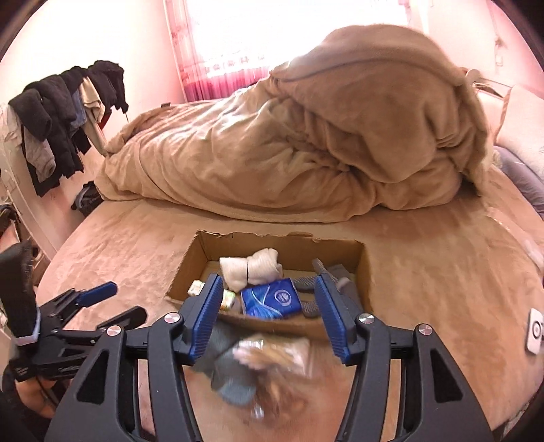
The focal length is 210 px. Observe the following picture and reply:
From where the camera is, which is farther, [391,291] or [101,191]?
[101,191]

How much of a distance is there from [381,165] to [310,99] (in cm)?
16.4

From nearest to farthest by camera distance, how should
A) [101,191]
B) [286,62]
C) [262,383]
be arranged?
[262,383] < [286,62] < [101,191]

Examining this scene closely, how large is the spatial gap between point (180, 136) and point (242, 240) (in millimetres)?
381

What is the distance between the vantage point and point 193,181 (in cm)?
44.4

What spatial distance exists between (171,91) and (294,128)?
274.6cm

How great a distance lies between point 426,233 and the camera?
0.338 meters

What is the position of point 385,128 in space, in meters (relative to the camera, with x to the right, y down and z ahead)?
(0.162, -0.132, 0.238)

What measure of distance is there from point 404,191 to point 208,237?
39.8 centimetres

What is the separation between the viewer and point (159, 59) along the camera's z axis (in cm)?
178.8

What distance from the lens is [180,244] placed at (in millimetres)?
406

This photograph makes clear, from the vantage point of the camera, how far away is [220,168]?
0.403 metres

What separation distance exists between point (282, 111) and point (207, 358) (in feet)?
1.429

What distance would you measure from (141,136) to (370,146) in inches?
26.42

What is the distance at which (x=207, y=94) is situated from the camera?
93.14 inches

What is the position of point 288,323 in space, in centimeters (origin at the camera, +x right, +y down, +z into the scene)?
(2.0, 10.1, 19.4)

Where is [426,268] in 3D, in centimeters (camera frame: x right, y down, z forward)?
(27.1, 7.8, 27.9)

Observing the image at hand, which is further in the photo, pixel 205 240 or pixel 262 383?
pixel 205 240

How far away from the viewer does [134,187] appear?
0.559m

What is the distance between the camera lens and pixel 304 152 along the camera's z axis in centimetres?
37.5

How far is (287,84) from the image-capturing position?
0.332 meters

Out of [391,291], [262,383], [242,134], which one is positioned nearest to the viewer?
[262,383]

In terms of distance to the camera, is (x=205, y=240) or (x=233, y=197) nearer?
(x=205, y=240)
